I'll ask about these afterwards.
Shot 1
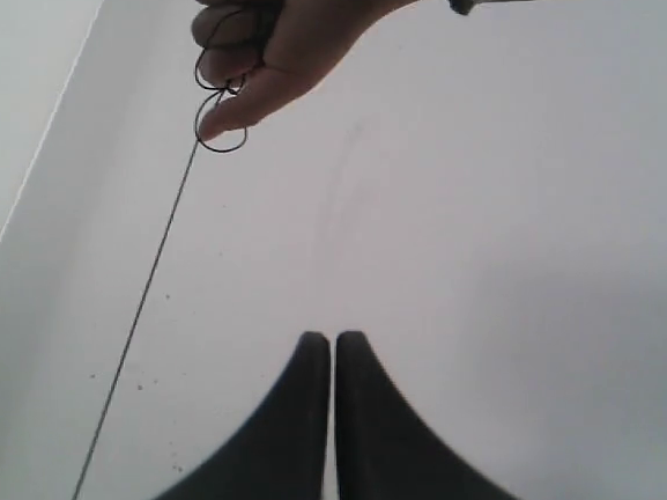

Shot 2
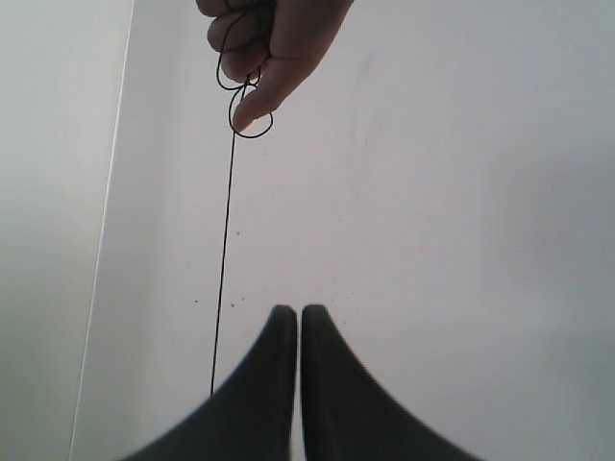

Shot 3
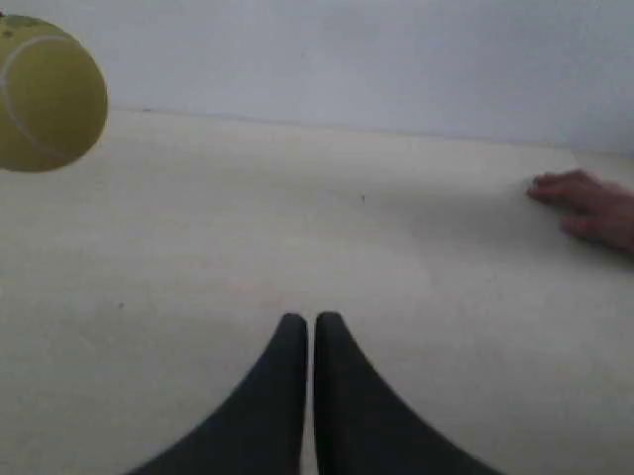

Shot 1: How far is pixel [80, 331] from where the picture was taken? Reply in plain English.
Its depth is about 91.3 centimetres.
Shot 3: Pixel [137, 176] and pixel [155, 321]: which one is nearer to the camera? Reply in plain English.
Pixel [155, 321], I think.
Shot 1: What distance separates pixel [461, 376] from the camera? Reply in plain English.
About 67.8 centimetres.
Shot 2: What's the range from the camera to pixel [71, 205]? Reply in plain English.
Depth: 104.7 centimetres.
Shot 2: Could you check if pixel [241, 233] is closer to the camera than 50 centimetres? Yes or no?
no
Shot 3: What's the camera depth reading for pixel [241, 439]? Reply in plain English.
It's 6.7 centimetres away.
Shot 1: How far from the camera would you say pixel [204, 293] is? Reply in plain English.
Looks like 85.1 centimetres.
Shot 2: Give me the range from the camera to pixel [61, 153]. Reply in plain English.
Roughly 103.1 centimetres.
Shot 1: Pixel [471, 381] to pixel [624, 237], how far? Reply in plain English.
I get 24.6 centimetres.
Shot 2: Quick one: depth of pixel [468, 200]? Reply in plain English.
Roughly 67.9 centimetres.
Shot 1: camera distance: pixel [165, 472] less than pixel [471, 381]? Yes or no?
no
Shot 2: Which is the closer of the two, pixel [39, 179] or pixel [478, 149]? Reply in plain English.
That would be pixel [478, 149].
